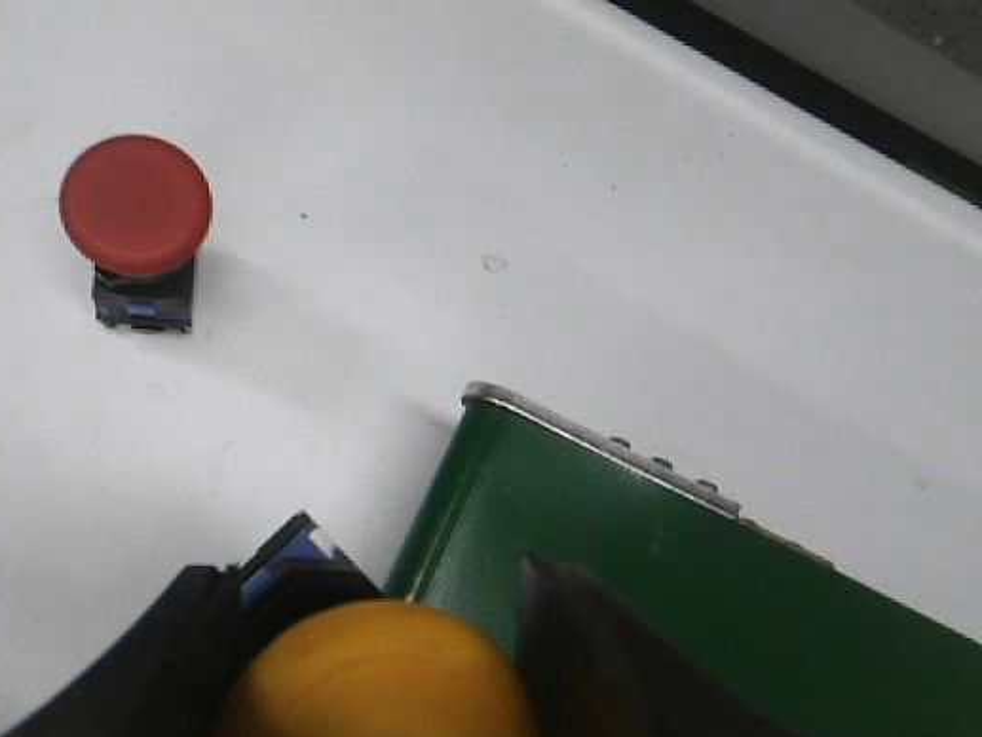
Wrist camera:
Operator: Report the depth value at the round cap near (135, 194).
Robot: 24.2 cm.
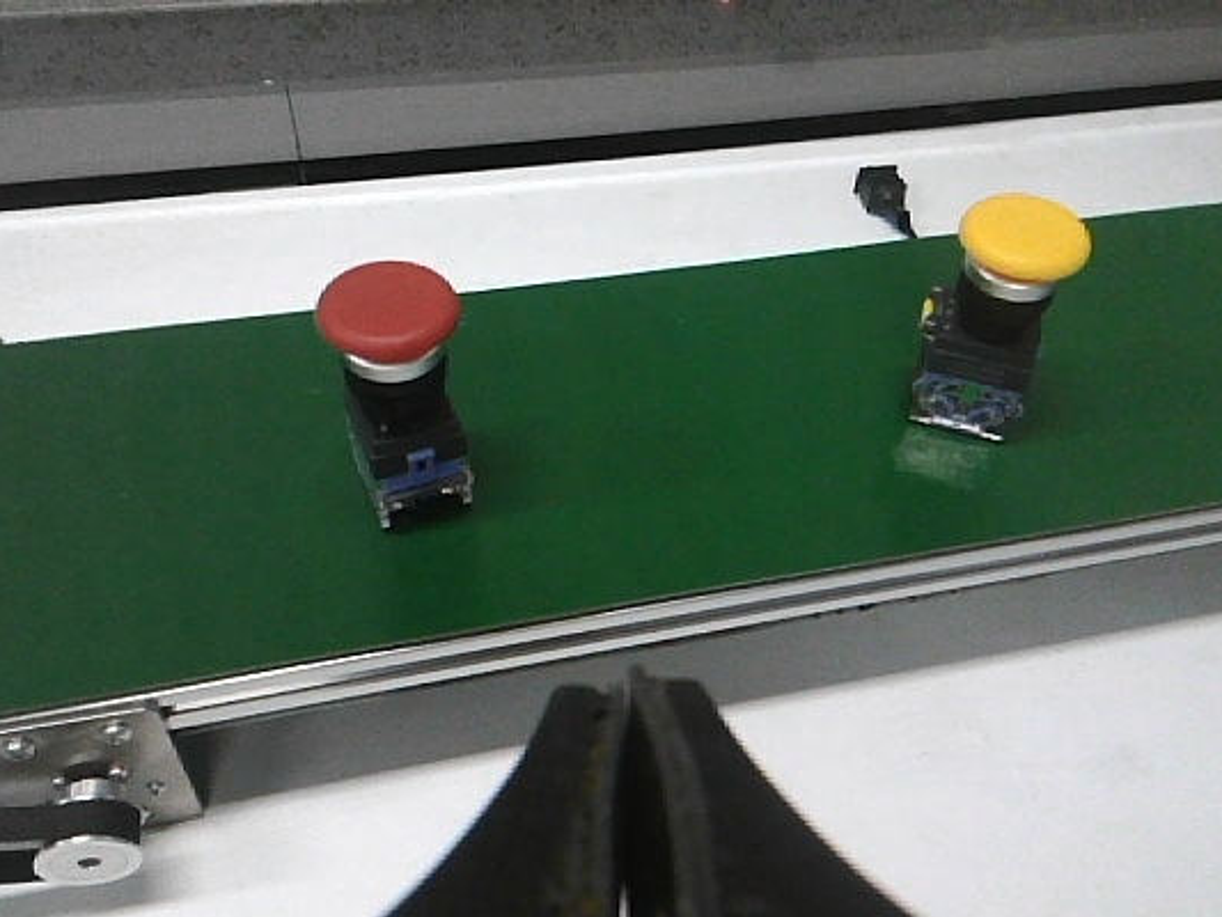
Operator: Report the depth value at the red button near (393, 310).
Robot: 29.5 cm.
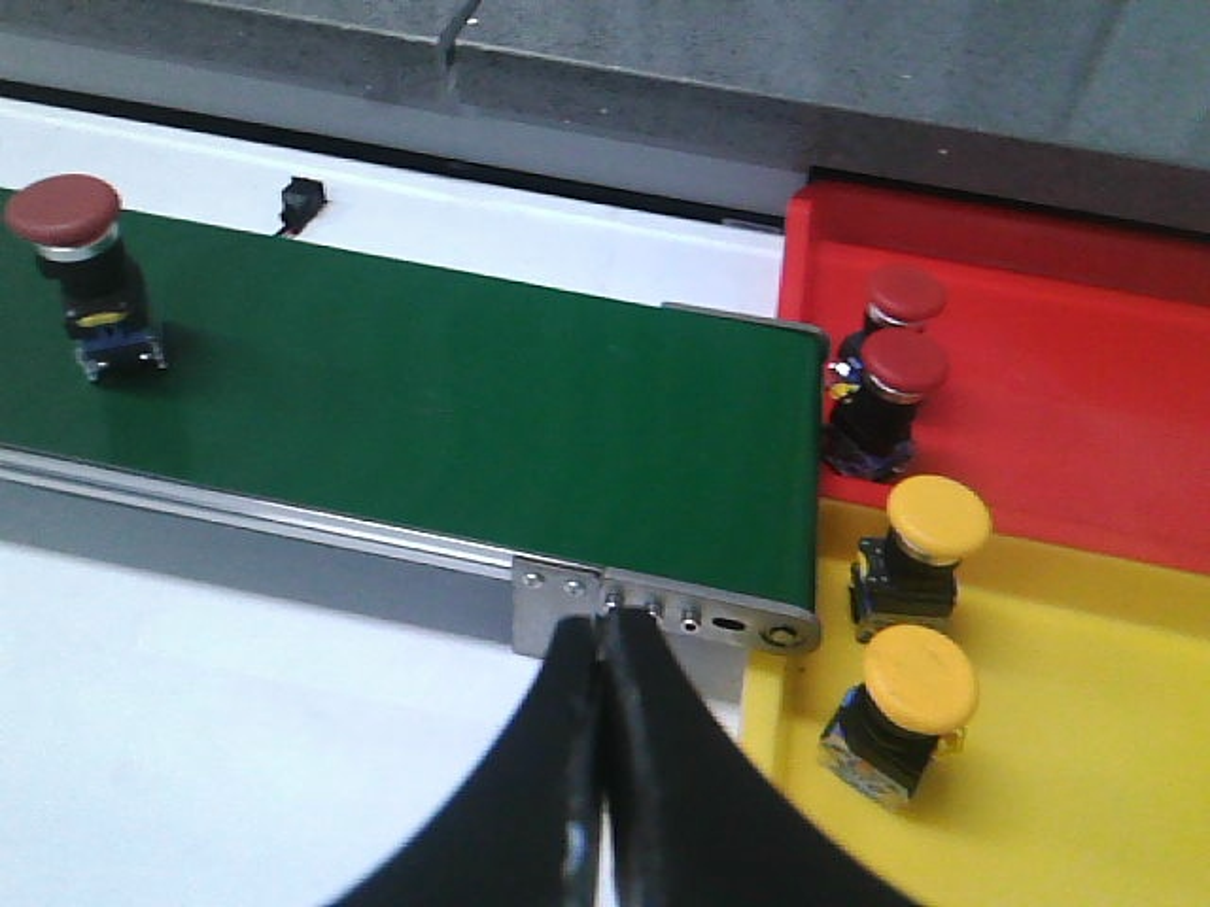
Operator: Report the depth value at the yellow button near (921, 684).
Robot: 30.8 cm.
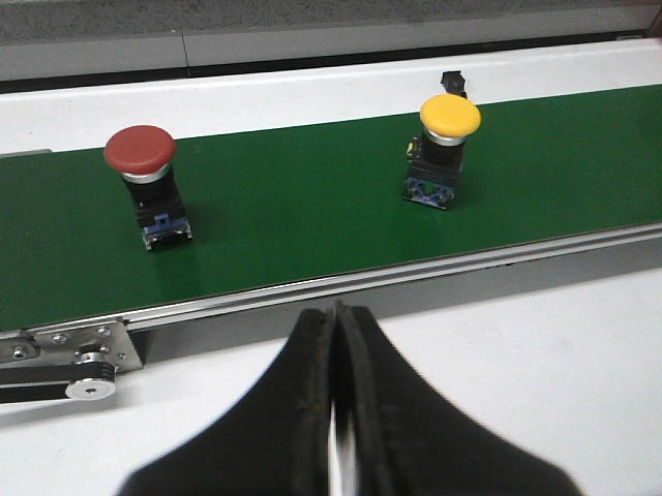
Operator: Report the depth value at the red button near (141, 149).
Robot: 28.2 cm.
